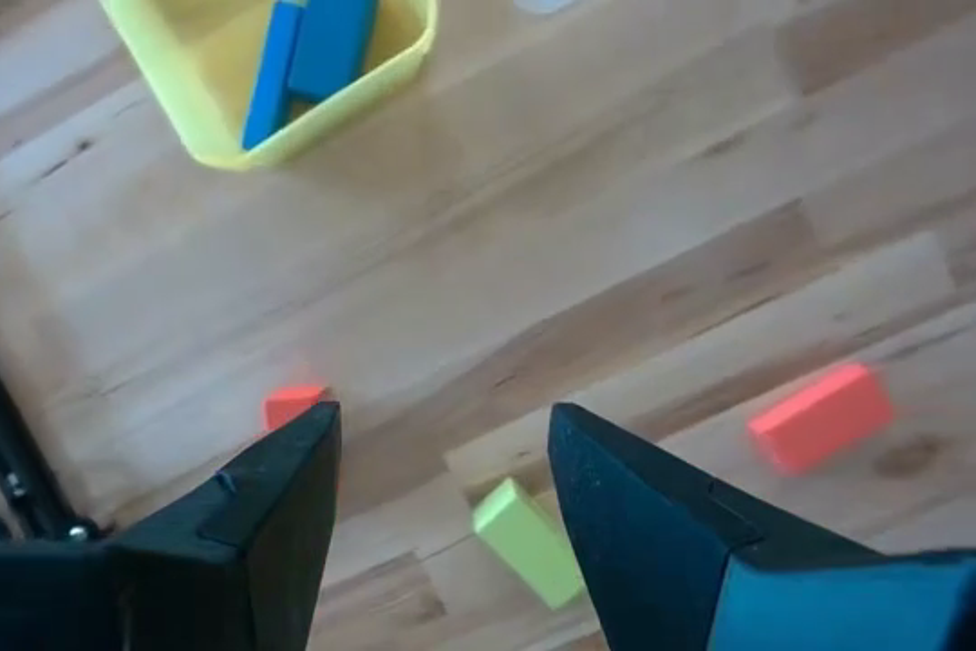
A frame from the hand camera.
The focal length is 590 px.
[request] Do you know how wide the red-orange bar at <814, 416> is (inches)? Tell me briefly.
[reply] A gripper closing on the red-orange bar at <814, 416> needs an opening of about 1.4 inches.
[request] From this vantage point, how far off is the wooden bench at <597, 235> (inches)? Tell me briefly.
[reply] The wooden bench at <597, 235> lies at roughly 12.2 inches from the camera.
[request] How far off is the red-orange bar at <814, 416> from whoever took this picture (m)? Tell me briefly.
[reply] From the lens, the red-orange bar at <814, 416> is about 0.298 meters away.
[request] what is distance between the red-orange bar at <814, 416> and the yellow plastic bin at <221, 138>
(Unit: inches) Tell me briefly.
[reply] From the red-orange bar at <814, 416> to the yellow plastic bin at <221, 138> it is 13.6 inches.
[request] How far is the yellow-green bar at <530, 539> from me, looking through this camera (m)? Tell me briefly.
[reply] Looking through the camera, the yellow-green bar at <530, 539> is about 0.313 meters away.
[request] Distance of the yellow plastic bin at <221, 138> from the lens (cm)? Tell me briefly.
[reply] The yellow plastic bin at <221, 138> is at a depth of 32.0 centimeters.
